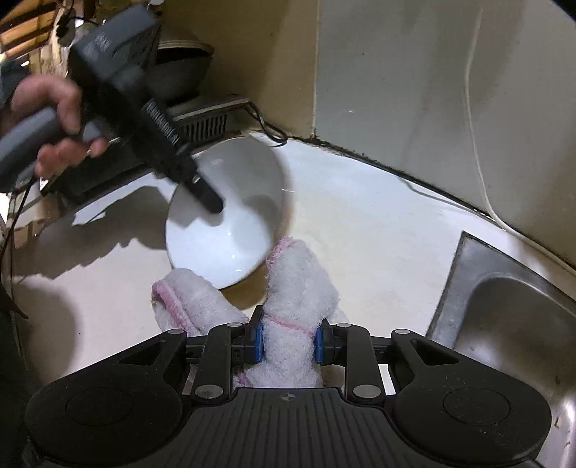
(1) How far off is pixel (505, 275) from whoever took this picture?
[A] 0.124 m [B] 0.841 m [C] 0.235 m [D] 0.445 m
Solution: C
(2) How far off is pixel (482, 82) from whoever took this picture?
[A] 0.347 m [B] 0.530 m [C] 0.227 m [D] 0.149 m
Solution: C
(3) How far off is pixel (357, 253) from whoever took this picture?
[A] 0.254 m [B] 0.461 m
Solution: A
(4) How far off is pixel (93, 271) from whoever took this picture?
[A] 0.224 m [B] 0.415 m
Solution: A
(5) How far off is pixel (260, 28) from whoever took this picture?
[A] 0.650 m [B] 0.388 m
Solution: B
